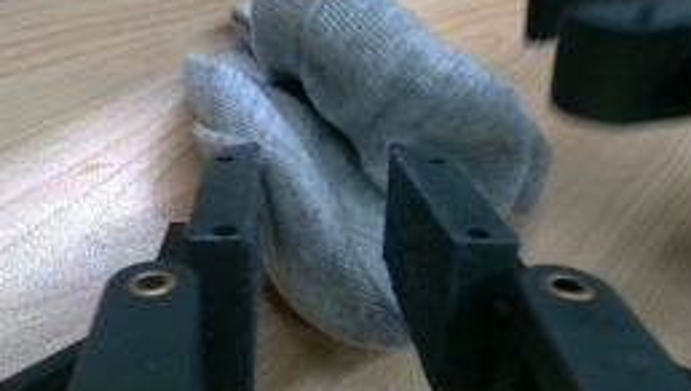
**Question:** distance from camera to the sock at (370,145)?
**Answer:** about 5.0 inches

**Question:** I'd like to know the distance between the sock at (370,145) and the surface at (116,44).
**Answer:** about 2.8 inches

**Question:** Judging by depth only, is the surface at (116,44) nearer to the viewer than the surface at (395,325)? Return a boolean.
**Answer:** false

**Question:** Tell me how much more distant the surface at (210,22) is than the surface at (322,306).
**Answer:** about 2.3 inches

